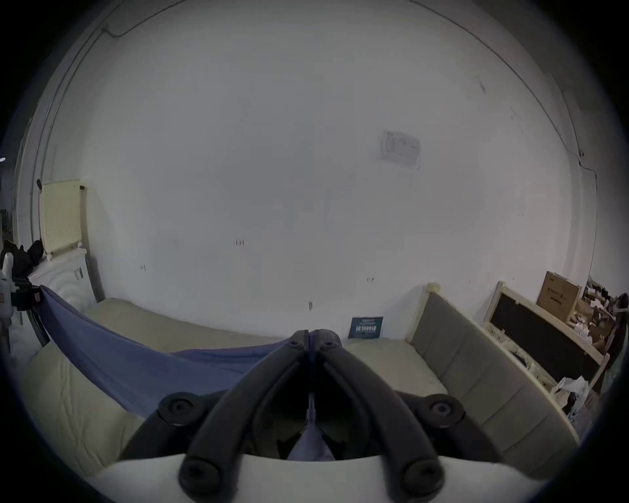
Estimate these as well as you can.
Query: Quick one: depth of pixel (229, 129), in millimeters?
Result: 637
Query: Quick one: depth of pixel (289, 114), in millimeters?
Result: 643
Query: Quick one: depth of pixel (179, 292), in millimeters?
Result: 804
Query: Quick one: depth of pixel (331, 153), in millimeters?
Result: 703
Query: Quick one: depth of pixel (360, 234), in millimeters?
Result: 802
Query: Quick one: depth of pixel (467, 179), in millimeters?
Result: 764
